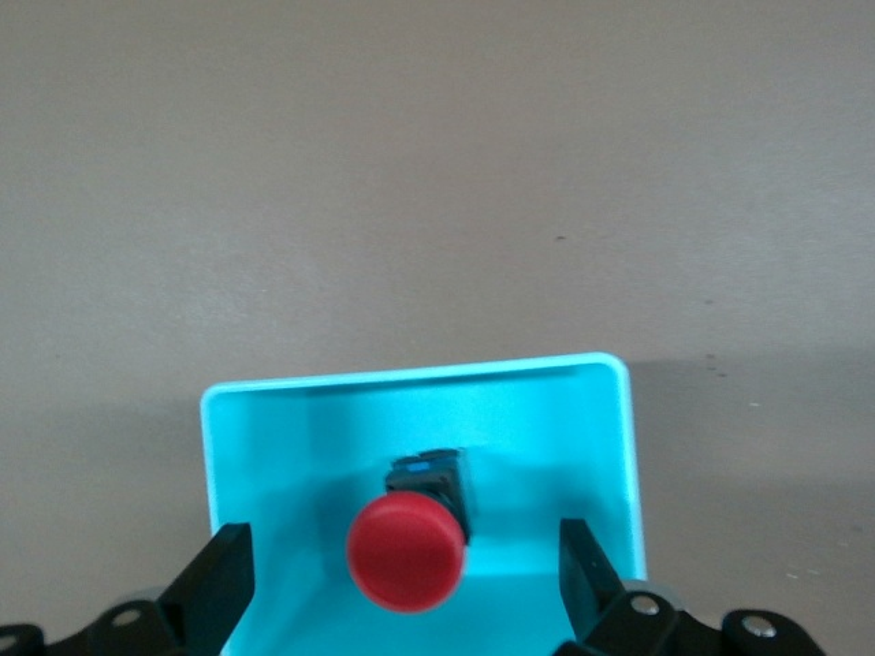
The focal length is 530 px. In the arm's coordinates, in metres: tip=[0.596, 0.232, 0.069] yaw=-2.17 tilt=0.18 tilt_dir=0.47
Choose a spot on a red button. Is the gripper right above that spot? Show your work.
Red button: pixel (405, 543)
Spot straight below the gripper: (408, 534)
Gap right in the image ≈ -0.001 m
Gap up in the image ≈ -0.003 m
Image right, in the arm's axes = (cos(yaw), sin(yaw)) = (cos(-2.17), sin(-2.17)) = (-0.564, -0.826)
Image up, in the arm's axes = (-sin(yaw), cos(yaw)) = (0.826, -0.564)
Move = gap right * image right + gap up * image up = -0.001 * (-0.564, -0.826) + (-0.003) * (0.826, -0.564) = (-0.002, 0.003) m
New position = tip + move = (0.596, 0.232) + (-0.002, 0.003) = (0.594, 0.235) m
Distance to move = sqrt((-0.002)^2 + 0.003^2) = 0.004 m
Lined up (within 0.02 m)? 0.004 < 0.02, so yes
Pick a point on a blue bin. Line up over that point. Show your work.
Blue bin: pixel (298, 450)
Spot straight below the gripper: (408, 534)
Gap right in the image ≈ -0.061 m
Gap up in the image ≈ 0.013 m
Image right, in the arm's axes = (cos(yaw), sin(yaw)) = (cos(-2.17), sin(-2.17)) = (-0.564, -0.826)
Image up, in the arm's axes = (-sin(yaw), cos(yaw)) = (0.826, -0.564)
Move = gap right * image right + gap up * image up = -0.061 * (-0.564, -0.826) + 0.013 * (0.826, -0.564) = (0.045, 0.043) m
New position = tip + move = (0.596, 0.232) + (0.045, 0.043) = (0.641, 0.275) m
Distance to move = sqrt(0.045^2 + 0.043^2) = 0.062 m
Lined up before moving (within 0.02 m)? 0.062 >= 0.02, so no
